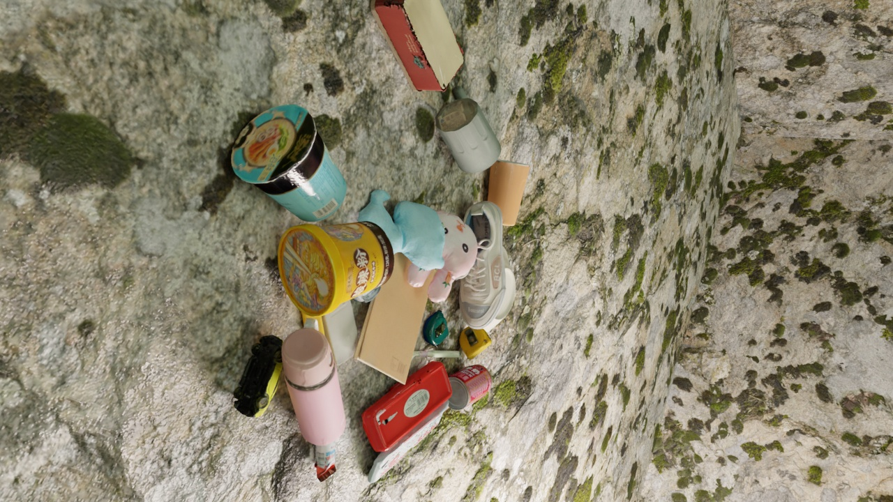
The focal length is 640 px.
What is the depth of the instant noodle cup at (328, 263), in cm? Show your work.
Edges: (277, 265), (394, 265)
Physical size across the line of sight ≈ 15.3 cm
Size in the image = 394 - 277 = 117 px
Distance from the camera = focal length * physical size / size in the image = 640 * 15.3 / 117 = 83.7 cm
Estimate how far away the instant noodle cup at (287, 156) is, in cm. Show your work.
Edges: (258, 114), (315, 222)
Physical size across the line of sight ≈ 15.0 cm
Size in the image = sqrt((315 - 258)^2 + (222 - 114)^2) = 122 px
Distance from the camera = focal length * physical size / size in the image = 640 * 15.0 / 122 = 78.7 cm
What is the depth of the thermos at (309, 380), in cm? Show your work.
Edges: (297, 329), (329, 444)
Physical size across the line of sight ≈ 15.8 cm
Size in the image = sqrt((329 - 297)^2 + (444 - 329)^2) = 119 px
Distance from the camera = focal length * physical size / size in the image = 640 * 15.8 / 119 = 85.0 cm
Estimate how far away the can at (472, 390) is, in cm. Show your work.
Edges: (470, 365), (470, 405)
Physical size across the line of sight ≈ 7.7 cm
Size in the image = 405 - 365 = 40 px
Distance from the camera = focal length * physical size / size in the image = 640 * 7.7 / 40 = 123.2 cm
